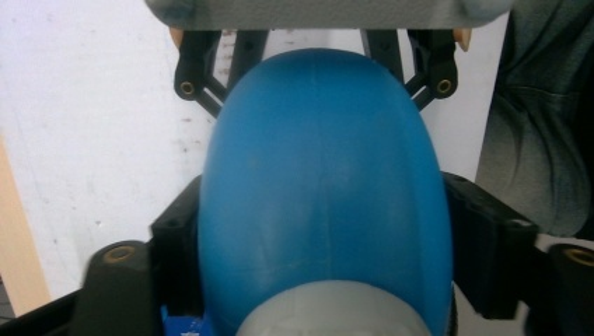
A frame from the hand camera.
(1) Farther one, point [436, 135] or the bottle at pixel [322, 174]?
Solution: Point [436, 135].
(2) How much farther into the scene does point [521, 99] lie than point [312, 167]? I need it in centimeters. Roughly is fine.
Solution: 33 centimeters.
(3) Is point [523, 83] more in the foreground than point [364, 213]?
Solution: No.
(4) How far off is point [185, 265] from whoever took this picture? I need it in centimeters. Roughly is fine.
Solution: 7 centimeters.
(5) Can you measure point [521, 99] to the bottle at pixel [322, 174]? I need it in centimeters. Roughly is fine.
Solution: 45 centimeters.
(6) Give an estimate of the distance between point [447, 87] and point [185, 265]. I need it in centimeters. Roughly is fine.
Solution: 11 centimeters.
(7) Need depth of point [447, 87] from the camera. I need it in centimeters. Roughly is fine.
Solution: 11 centimeters.
